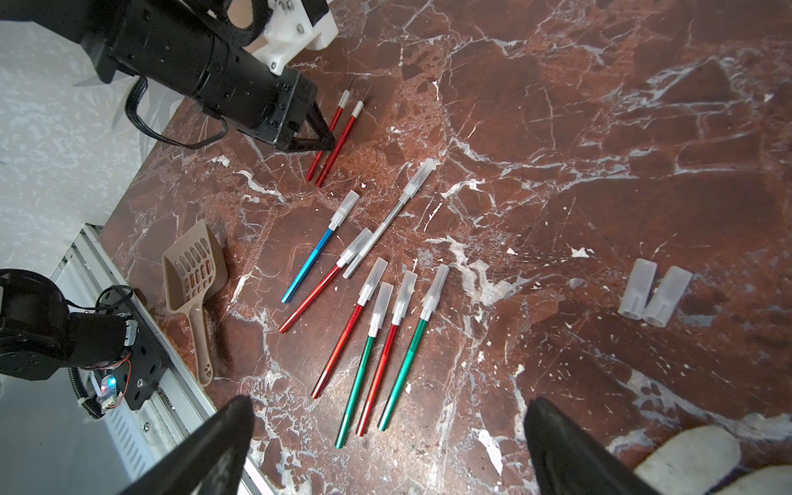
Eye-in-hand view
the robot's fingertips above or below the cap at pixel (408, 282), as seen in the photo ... below
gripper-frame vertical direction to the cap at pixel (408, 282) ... down
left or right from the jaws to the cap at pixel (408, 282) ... right
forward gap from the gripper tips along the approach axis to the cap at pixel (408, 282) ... 15.8 cm
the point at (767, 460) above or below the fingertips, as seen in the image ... below
